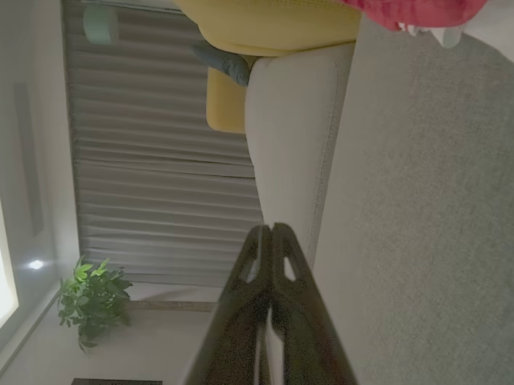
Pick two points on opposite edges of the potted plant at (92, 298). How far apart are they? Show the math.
True size ≈ 68.8 cm
Edges: (74, 269), (111, 327)
Apparent size = √((111 - 74)² + (327 - 269)²) = 69 px
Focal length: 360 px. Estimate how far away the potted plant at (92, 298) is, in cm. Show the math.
Distance from the camera = focal length × true size / apparent size = 360 × 68.8 / 69 = 359.0 cm
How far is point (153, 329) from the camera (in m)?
3.480
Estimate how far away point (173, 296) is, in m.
4.026
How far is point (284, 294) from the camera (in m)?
0.075
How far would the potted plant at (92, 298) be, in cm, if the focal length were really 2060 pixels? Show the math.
Distance from the camera = focal length × true size / apparent size = 2060 × 68.8 / 69 = 2054.0 cm
